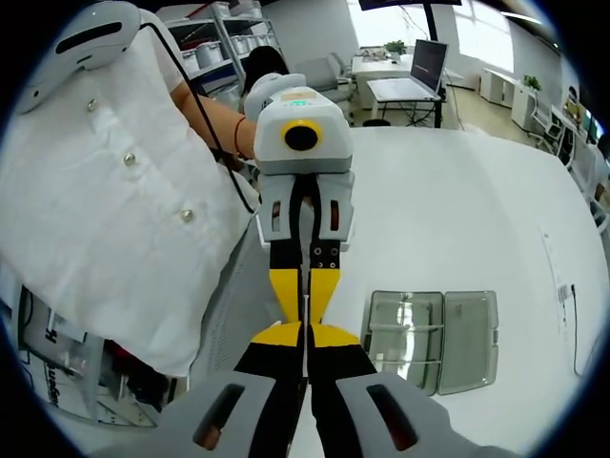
**Question:** Could you estimate how far the spot at pixel (383,222) is from the camera in mm?
**Answer:** 409 mm

**Question:** distance camera the spot at pixel (190,275)
In mm, please.
**Answer:** 179 mm

**Question:** How far is the spot at pixel (440,113) from me, looking through this camera in mm?
**Answer:** 682 mm

**Question:** Estimate the camera's range to the spot at pixel (240,285). In mm, please.
**Answer:** 278 mm

**Question:** please estimate depth for the spot at pixel (161,135)
In mm, please.
**Answer:** 157 mm

